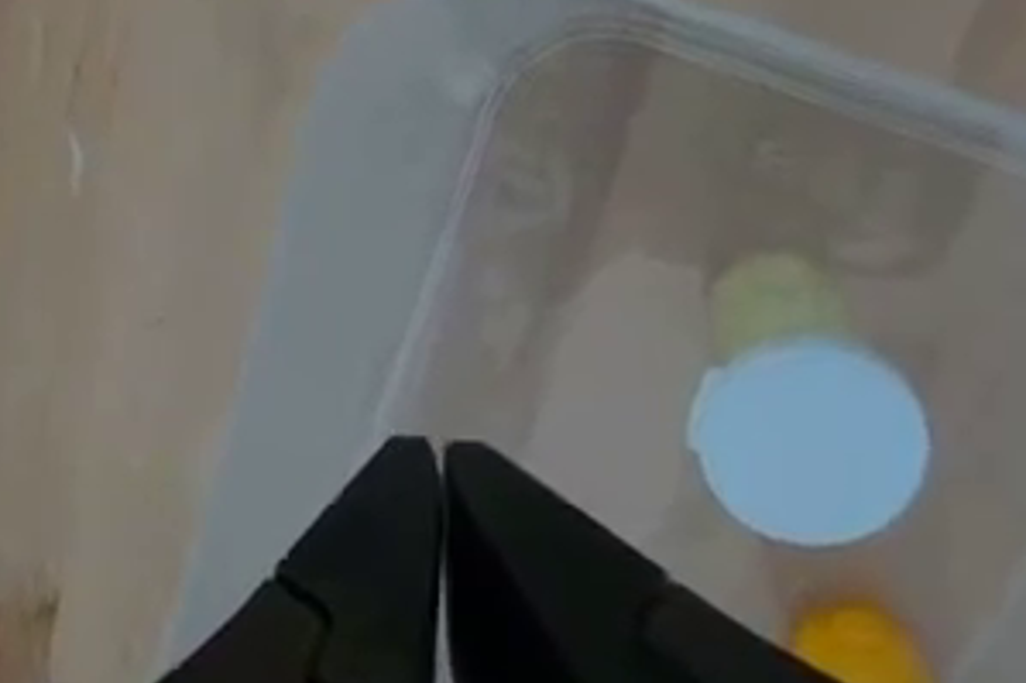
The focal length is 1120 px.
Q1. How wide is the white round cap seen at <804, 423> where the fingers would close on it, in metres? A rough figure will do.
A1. 0.03 metres

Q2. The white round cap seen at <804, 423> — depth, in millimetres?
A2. 139 millimetres

